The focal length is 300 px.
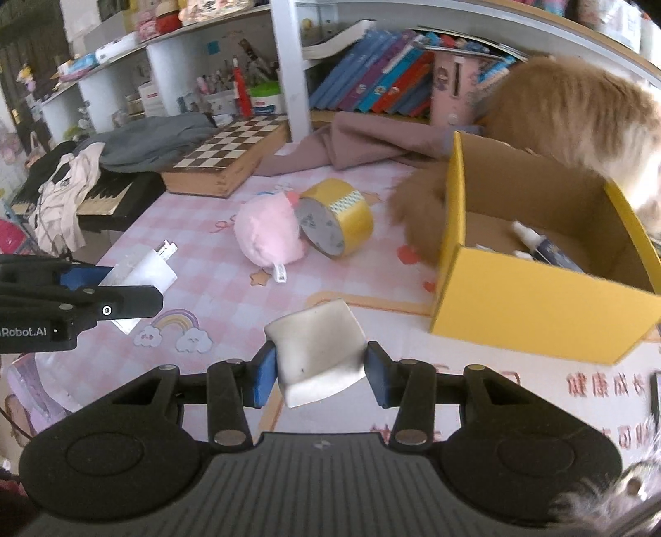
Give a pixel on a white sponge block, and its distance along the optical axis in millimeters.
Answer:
[318,352], 139 millimeters

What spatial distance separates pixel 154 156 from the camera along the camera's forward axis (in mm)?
541

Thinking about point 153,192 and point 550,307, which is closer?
point 550,307

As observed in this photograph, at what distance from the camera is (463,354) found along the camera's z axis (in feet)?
0.87

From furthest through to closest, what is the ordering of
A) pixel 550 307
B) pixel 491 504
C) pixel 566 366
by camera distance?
pixel 566 366
pixel 550 307
pixel 491 504

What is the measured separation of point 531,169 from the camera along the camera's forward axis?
0.31 meters

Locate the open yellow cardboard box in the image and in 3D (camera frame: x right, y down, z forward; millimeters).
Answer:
(533,305), at (173, 25, 205)

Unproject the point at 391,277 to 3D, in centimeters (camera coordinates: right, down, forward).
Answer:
(8.0, 0.3, 33.7)

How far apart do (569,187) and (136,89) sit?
4.464ft

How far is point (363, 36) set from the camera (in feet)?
1.56

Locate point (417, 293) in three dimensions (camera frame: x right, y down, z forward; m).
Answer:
(0.106, 0.020, 0.318)

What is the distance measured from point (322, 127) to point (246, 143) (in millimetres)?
159

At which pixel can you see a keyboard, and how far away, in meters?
(99,202), 0.536 meters

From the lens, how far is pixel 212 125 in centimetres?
61.6

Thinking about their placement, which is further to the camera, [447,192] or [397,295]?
[447,192]

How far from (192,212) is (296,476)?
48.6 cm

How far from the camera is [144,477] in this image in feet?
0.13

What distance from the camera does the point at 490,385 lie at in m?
0.07

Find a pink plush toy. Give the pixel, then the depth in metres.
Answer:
(268, 236), 0.317 metres

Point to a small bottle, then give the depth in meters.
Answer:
(537, 243), 0.308 meters

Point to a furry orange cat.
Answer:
[578, 115]

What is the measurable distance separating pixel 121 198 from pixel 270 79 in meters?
0.47

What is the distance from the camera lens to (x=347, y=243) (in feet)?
1.06
